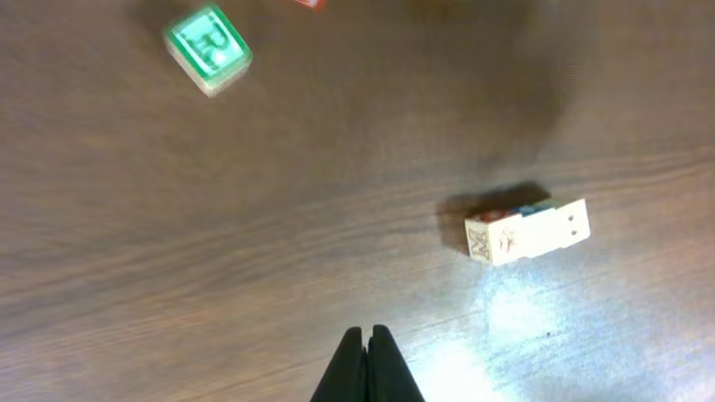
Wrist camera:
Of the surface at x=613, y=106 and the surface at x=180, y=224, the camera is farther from the surface at x=613, y=106.
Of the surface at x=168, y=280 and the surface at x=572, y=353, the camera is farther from the surface at x=572, y=353.
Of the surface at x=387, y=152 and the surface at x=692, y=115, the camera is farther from the surface at x=692, y=115.
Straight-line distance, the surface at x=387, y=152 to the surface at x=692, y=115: 34 cm.
